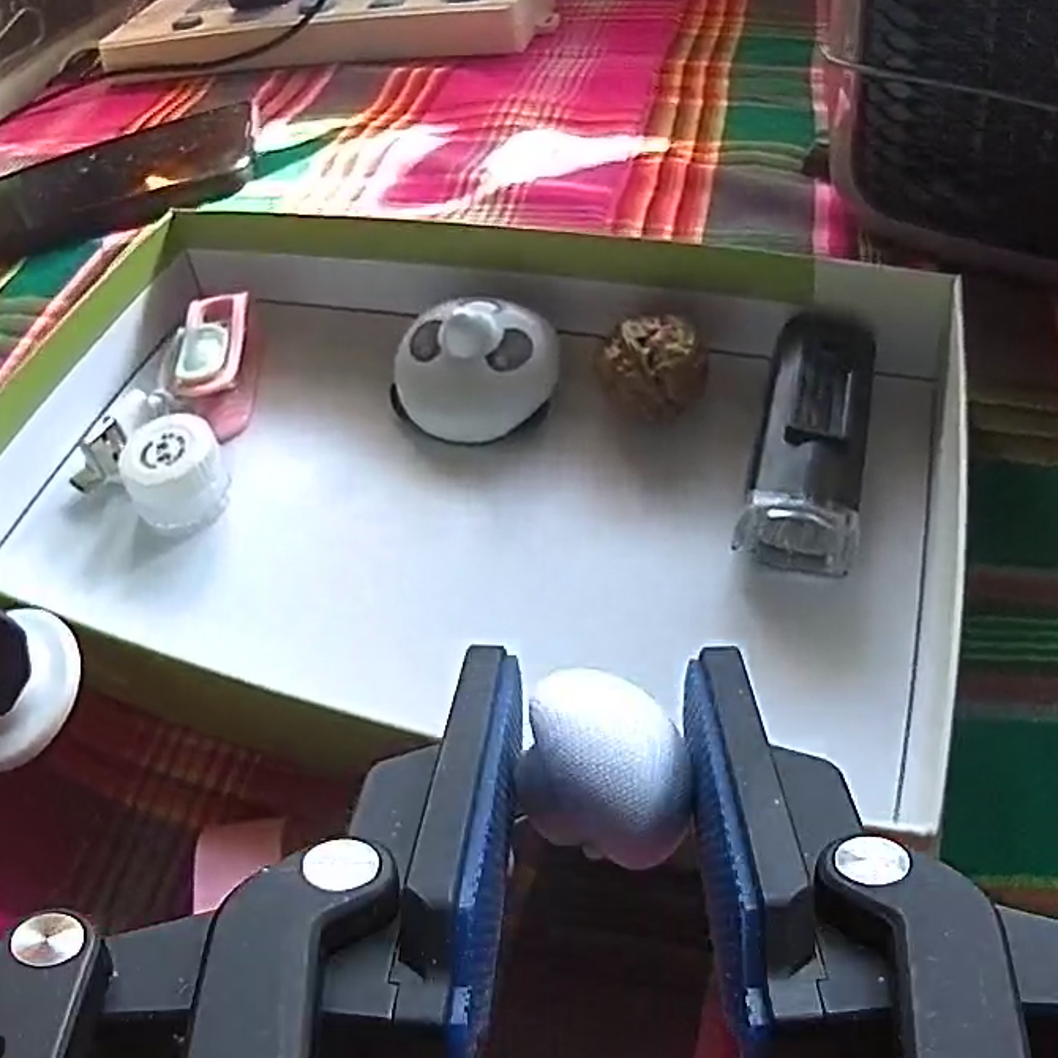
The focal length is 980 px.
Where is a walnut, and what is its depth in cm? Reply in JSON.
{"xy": [656, 360], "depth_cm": 23.5}
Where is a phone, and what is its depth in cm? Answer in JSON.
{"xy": [190, 160], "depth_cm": 36.7}
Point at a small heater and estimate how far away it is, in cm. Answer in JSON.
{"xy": [1033, 3], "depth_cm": 22.2}
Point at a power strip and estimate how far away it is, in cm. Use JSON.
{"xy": [471, 10], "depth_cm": 42.4}
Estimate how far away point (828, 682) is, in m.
0.193
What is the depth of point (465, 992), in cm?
7.0
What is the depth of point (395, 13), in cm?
43.3
